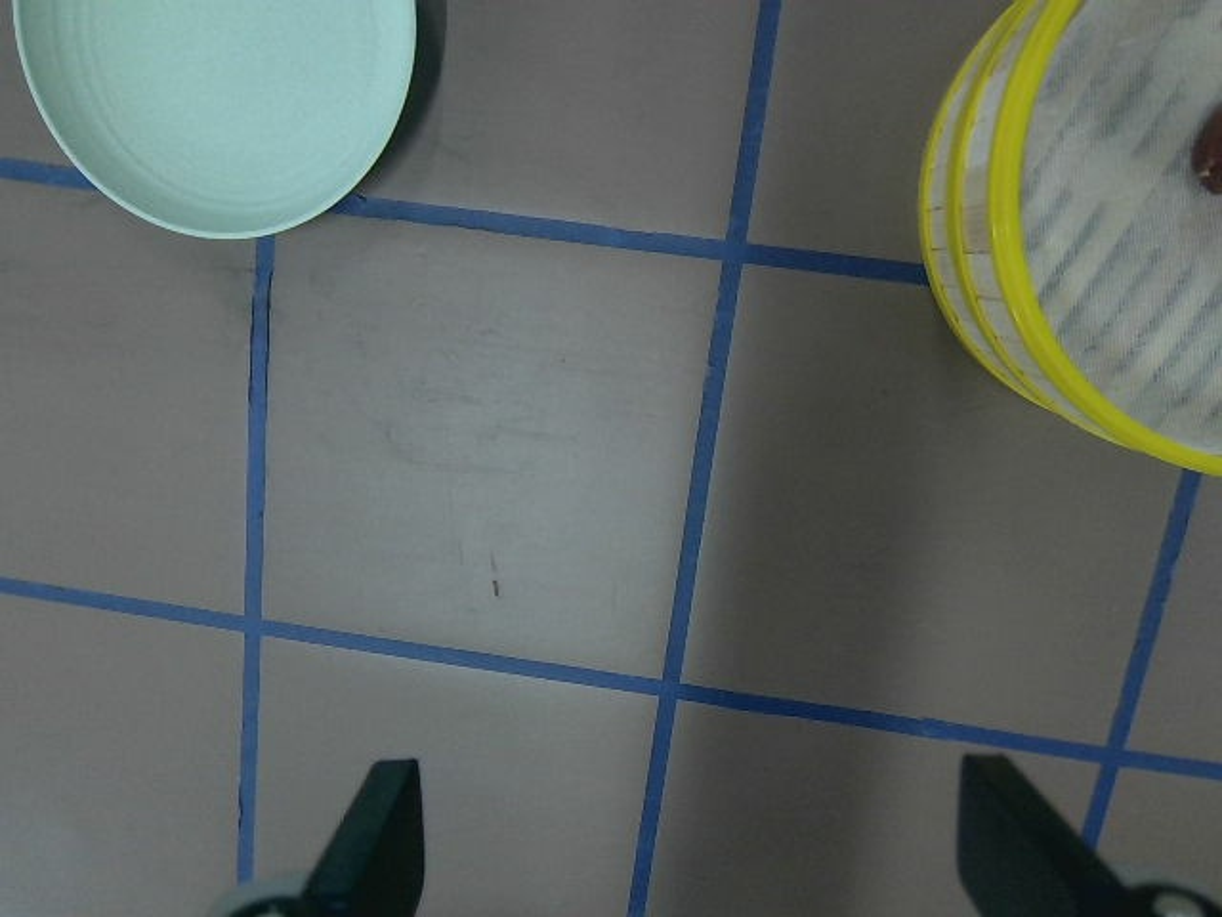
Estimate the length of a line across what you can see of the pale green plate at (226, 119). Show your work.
Actual size ≈ 17.6 cm
Edge pixels: (44, 119), (396, 119)
Apparent size = 396 − 44 = 352 px
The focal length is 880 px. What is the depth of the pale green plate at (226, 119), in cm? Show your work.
Depth = focal length × actual size ÷ apparent size = 880 × 17.6 ÷ 352 = 44.0 cm
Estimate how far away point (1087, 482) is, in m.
0.444
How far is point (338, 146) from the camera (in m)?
0.440
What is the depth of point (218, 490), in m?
0.493
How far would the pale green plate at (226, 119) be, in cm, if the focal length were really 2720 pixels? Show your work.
Depth = focal length × actual size ÷ apparent size = 2720 × 17.6 ÷ 352 = 136.0 cm
